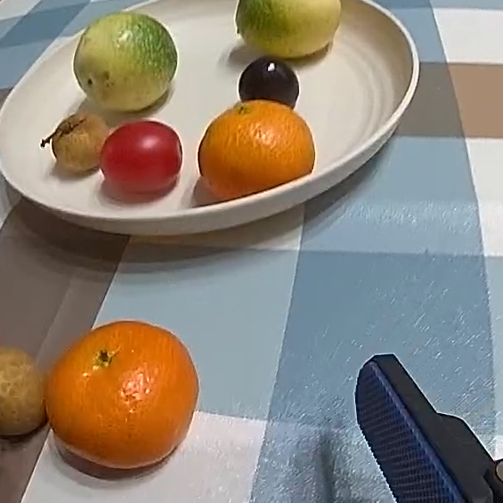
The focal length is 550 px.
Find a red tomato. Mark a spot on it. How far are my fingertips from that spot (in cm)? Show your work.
Where the fingertips would meet: pixel (180, 373), depth ≈ 12.9 cm
Red tomato: pixel (141, 158), depth ≈ 20.7 cm
Ahead = object depth - fingertip depth = 20.7 - 12.9 = 7.8 cm
Right of the fingertips ≈ -1.4 cm
Down from the fingertips ≈ -6.1 cm
Straight-line distance = √(ahead² + right² + down²) = √(7.8² + (-1.4)² + (-6.1)²) = 10.0 cm
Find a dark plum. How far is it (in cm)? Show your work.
Location: (268, 82)
Edge pixels: (239, 78), (299, 84)
Apparent size = √((299 - 239)² + (84 - 78)²) = 60 px
True size ≈ 2.6 cm
Depth = focal length · true size / apparent size = 550 · 2.6 / 60 = 23.8 cm
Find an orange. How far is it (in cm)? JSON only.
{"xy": [257, 149], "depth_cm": 18.0}
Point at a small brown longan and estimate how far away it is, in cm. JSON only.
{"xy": [79, 141], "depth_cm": 22.9}
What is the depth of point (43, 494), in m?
0.145
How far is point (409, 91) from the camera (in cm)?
19.0
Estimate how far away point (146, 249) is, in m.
0.207
